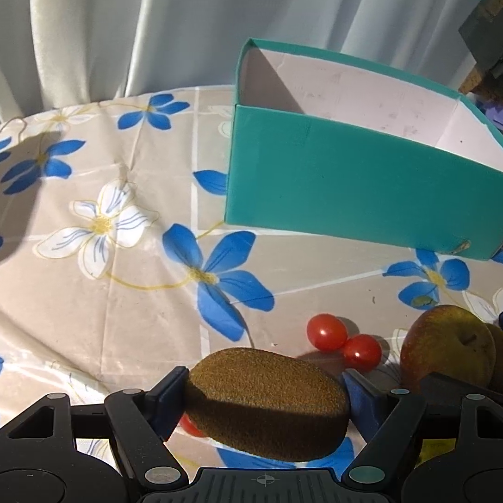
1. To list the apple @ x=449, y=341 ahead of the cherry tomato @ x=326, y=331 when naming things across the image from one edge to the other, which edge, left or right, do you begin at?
Right
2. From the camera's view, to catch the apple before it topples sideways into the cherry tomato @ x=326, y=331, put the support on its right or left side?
Left
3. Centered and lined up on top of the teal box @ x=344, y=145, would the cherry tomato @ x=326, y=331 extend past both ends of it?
No
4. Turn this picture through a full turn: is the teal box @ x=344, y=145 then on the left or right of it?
Right
